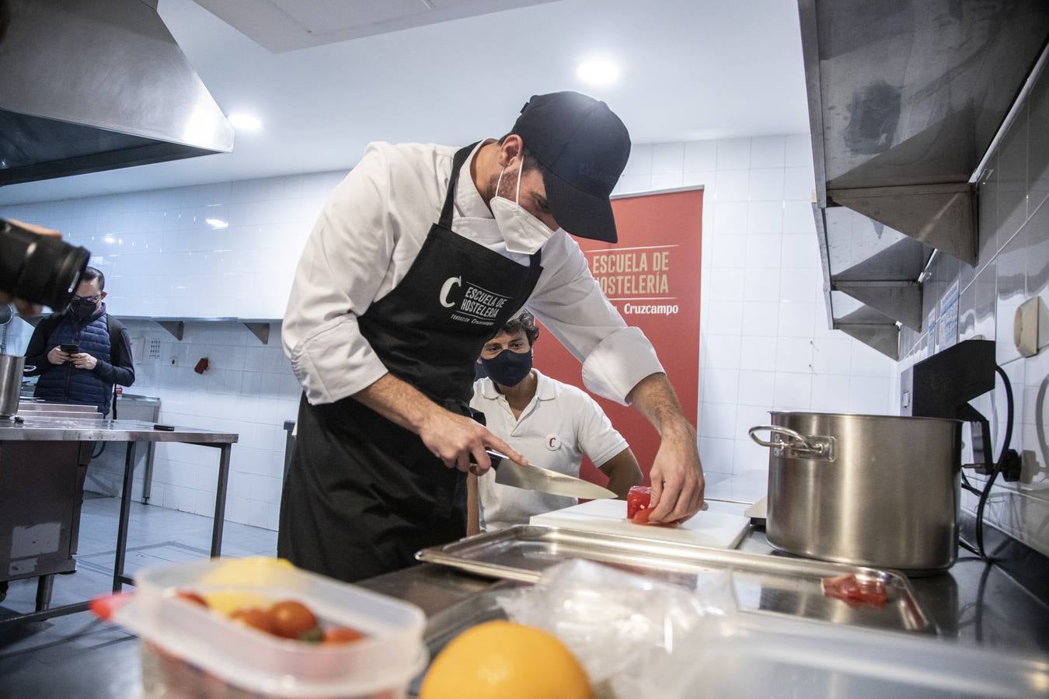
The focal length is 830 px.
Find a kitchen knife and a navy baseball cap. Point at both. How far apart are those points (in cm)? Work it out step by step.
Kitchen knife: pixel (543, 479), depth ~ 118.6 cm
Navy baseball cap: pixel (576, 158), depth ~ 123.5 cm
Difference across the image ~ 47.0 cm
Depth difference = 123.5 - 118.6 = 4.9 cm
Total distance = sqrt(difference across the image**2 + depth difference**2) = sqrt(47.0**2 + 4.9**2) = 47.3 cm
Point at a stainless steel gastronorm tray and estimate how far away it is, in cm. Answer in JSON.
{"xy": [684, 572], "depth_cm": 87.8}
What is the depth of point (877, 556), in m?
0.90
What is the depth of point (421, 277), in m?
1.21
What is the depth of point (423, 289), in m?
1.22
